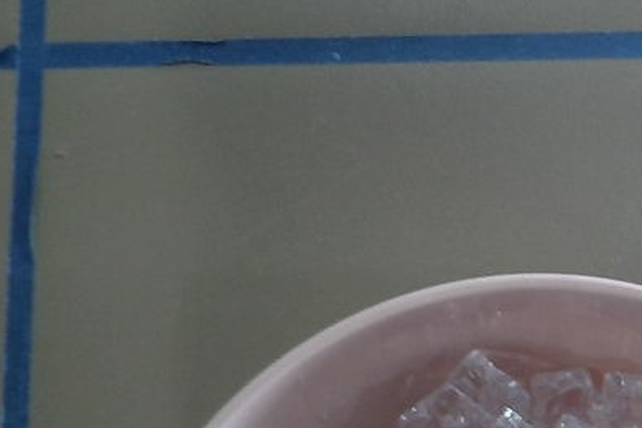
In normalised coordinates running from -1 at the left edge to +1 at the right edge, is the ice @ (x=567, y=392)'s horizontal coordinate negative or positive?
[A] positive
[B] negative
=> [A] positive
A person stands in front of the camera, facing it. Which of their hands, left or right, is nearer to the ice?
[A] right
[B] left
=> [B] left
